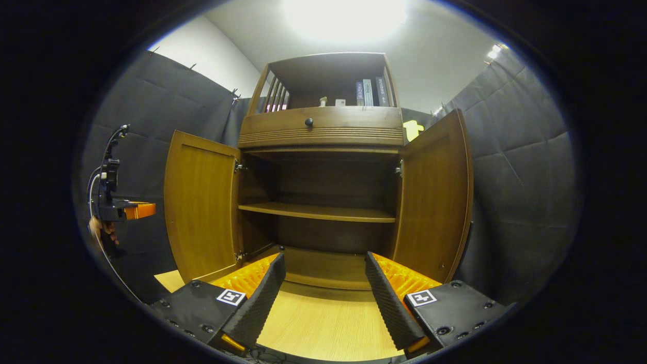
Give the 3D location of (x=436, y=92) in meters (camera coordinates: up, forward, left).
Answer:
(1.074, 1.186, -1.175)

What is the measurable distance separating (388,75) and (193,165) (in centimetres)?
78.6

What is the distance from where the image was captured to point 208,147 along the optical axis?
378mm

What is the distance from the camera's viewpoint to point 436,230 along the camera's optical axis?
20.8 cm

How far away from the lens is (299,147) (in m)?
0.468

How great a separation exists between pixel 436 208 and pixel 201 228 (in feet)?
1.818

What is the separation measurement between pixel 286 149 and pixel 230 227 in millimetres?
340

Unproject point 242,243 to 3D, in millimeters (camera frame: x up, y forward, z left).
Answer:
(-247, 501, 291)

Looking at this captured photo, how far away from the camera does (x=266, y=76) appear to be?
0.626 metres

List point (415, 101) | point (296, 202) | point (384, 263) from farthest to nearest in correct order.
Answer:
point (415, 101), point (296, 202), point (384, 263)

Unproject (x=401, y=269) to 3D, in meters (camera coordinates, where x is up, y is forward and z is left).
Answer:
(-0.076, 0.101, -0.060)

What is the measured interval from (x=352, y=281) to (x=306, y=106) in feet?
3.211

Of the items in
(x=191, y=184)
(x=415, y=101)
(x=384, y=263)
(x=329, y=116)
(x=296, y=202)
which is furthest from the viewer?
(x=415, y=101)

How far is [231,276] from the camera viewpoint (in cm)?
8.8

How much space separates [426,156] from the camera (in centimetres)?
26.9

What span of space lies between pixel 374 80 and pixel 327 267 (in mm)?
960

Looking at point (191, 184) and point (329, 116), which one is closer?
point (191, 184)

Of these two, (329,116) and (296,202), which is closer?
(329,116)

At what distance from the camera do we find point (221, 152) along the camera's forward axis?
0.428m

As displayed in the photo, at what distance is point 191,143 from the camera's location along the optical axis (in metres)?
0.320

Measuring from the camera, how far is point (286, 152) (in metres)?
0.493

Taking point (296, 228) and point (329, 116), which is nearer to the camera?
point (329, 116)

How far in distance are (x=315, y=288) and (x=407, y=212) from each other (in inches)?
17.57
